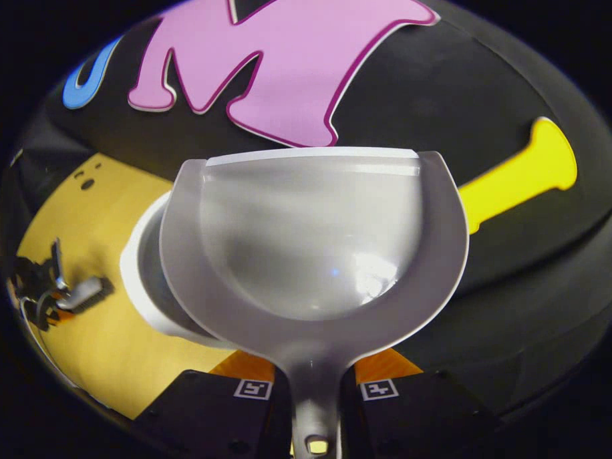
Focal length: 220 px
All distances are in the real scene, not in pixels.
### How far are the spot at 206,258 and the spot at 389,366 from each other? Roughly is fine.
They're about 14 cm apart.

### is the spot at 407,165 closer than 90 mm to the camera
no

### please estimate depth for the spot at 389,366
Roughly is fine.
Maybe 8 cm.

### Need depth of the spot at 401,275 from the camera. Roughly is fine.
Approximately 13 cm.

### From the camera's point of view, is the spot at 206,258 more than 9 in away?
no

